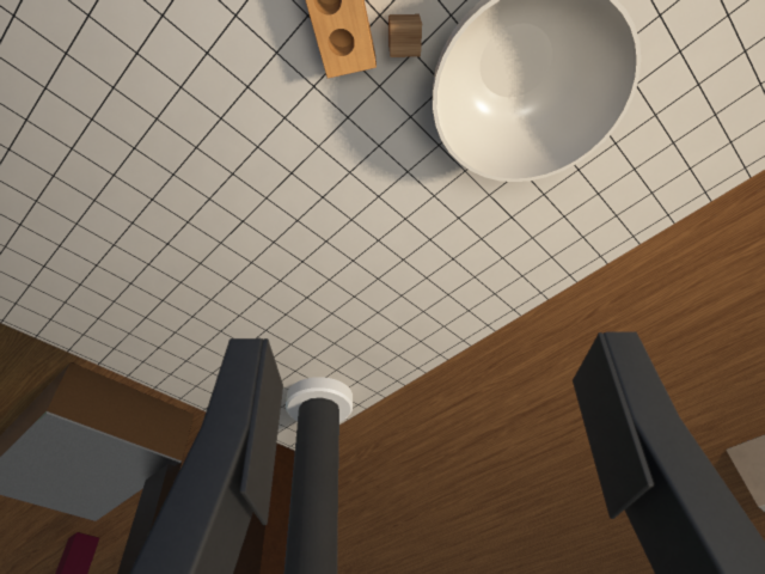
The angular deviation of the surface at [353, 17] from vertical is 90 deg.
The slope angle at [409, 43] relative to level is 0 deg.
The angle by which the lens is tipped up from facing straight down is 43 deg.
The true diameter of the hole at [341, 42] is 1.9 centimeters.
